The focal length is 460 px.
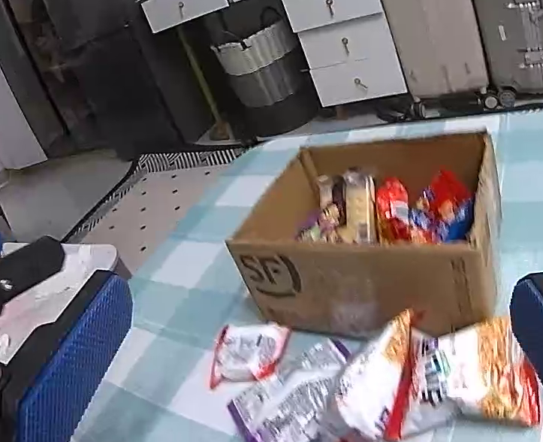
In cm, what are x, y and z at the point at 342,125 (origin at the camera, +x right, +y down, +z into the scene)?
(31.5, -41.9, 199.9)

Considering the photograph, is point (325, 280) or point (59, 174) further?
point (59, 174)

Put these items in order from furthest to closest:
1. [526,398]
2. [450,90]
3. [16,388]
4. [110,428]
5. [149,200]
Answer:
[149,200]
[450,90]
[110,428]
[526,398]
[16,388]

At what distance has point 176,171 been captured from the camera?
233.6 cm

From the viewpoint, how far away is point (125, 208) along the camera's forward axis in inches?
87.83

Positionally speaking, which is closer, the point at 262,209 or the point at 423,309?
the point at 423,309

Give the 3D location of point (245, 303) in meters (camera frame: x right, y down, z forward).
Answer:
(-0.031, 0.098, 0.541)

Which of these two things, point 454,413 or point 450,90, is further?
point 450,90

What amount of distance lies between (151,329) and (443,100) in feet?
5.236

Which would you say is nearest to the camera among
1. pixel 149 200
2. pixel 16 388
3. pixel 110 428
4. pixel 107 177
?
pixel 16 388

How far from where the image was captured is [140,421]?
45.6cm

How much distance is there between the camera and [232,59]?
6.694ft

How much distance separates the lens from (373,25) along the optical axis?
167.4cm

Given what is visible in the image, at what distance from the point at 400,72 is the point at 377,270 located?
5.281 ft

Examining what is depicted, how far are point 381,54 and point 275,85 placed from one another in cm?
54.9

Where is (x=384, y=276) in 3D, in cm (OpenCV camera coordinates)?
(8.9, 4.5, 35.7)

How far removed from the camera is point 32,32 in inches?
102.25

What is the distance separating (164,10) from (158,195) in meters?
0.884

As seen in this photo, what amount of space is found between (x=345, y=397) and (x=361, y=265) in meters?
0.110

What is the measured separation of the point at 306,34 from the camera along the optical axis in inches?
71.95

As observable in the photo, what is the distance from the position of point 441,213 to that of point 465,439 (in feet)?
0.725

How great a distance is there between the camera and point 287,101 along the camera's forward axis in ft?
6.989

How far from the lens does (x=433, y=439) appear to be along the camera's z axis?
320mm
